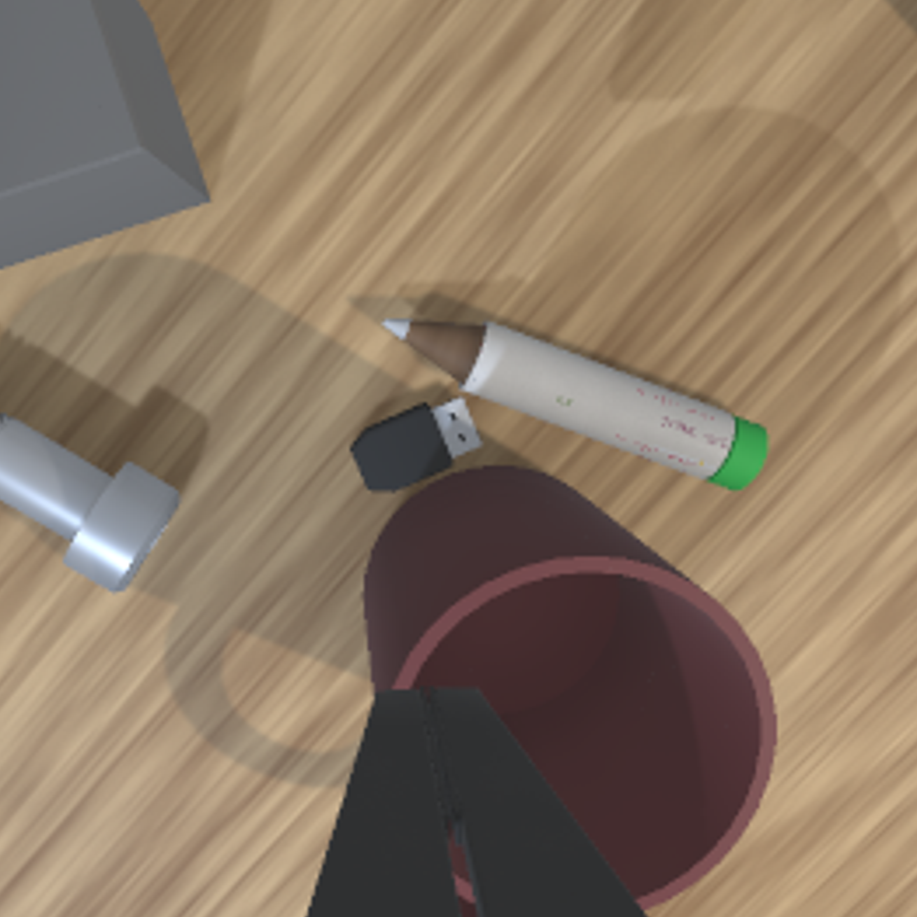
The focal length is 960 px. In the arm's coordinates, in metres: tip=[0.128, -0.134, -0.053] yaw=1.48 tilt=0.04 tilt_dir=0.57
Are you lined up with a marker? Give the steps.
Marker: at (593, 400)
Where the gripper would land: (415, 652)
Offset right in the picture: about 0.052 m
Offset up in the picture: about 0.036 m
Picture right, in the arm's axes = (cos(yaw), sin(yaw)) = (cos(1.48), sin(1.48)) = (0.091, 0.996)
Picture up, in the arm's axes = (-sin(yaw), cos(yaw)) = (-0.996, 0.091)
Move = offset right * picture right + offset up * picture up = 0.052 * (0.091, 0.996) + 0.036 * (-0.996, 0.091) = (-0.031, 0.055) m
Target = tip + move = (0.128, -0.134) + (-0.031, 0.055) = (0.097, -0.079) m
Length of the move = sqrt((-0.031)^2 + 0.055^2) = 0.063 m
Lined up (within 0.02 m)? 0.063 >= 0.02, so no
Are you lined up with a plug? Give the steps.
Plug: at (414, 446)
Where the gripper would land: (415, 652)
Offset right in the picture: about 0.008 m
Offset up in the picture: about 0.025 m
Picture right, in the arm's axes = (cos(yaw), sin(yaw)) = (cos(1.48), sin(1.48)) = (0.091, 0.996)
Picture up, in the arm's axes = (-sin(yaw), cos(yaw)) = (-0.996, 0.091)
Move = offset right * picture right + offset up * picture up = 0.008 * (0.091, 0.996) + 0.025 * (-0.996, 0.091) = (-0.024, 0.010) m
Target = tip + move = (0.128, -0.134) + (-0.024, 0.010) = (0.104, -0.124) m
Length of the move = sqrt((-0.024)^2 + 0.010^2) = 0.026 m
Lined up (within 0.02 m)? 0.026 >= 0.02, so no
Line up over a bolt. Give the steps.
Bolt: at (1, 456)
Where the gripper would land: (415, 652)
Offset right in the picture: about -0.094 m
Offset up in the picture: about 0.029 m
Picture right, in the arm's axes = (cos(yaw), sin(yaw)) = (cos(1.48), sin(1.48)) = (0.091, 0.996)
Picture up, in the arm's axes = (-sin(yaw), cos(yaw)) = (-0.996, 0.091)
Move = offset right * picture right + offset up * picture up = -0.094 * (0.091, 0.996) + 0.029 * (-0.996, 0.091) = (-0.037, -0.091) m
Target = tip + move = (0.128, -0.134) + (-0.037, -0.091) = (0.091, -0.225) m
Length of the move = sqrt((-0.037)^2 + (-0.091)^2) = 0.098 m
Lined up before the move (within 0.02 m)? 0.098 >= 0.02, so no
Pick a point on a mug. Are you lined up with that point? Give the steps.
Mug: at (579, 670)
Where the gripper would land: (415, 652)
Offset right in the picture: about 0.054 m
Offset up in the picture: about -0.042 m
Picture right, in the arm's axes = (cos(yaw), sin(yaw)) = (cos(1.48), sin(1.48)) = (0.091, 0.996)
Picture up, in the arm's axes = (-sin(yaw), cos(yaw)) = (-0.996, 0.091)
Move = offset right * picture right + offset up * picture up = 0.054 * (0.091, 0.996) + (-0.042) * (-0.996, 0.091) = (0.047, 0.050) m
Target = tip + move = (0.128, -0.134) + (0.047, 0.050) = (0.175, -0.084) m
Length of the move = sqrt(0.047^2 + 0.050^2) = 0.069 m
Lined up (within 0.02 m)? 0.069 >= 0.02, so no
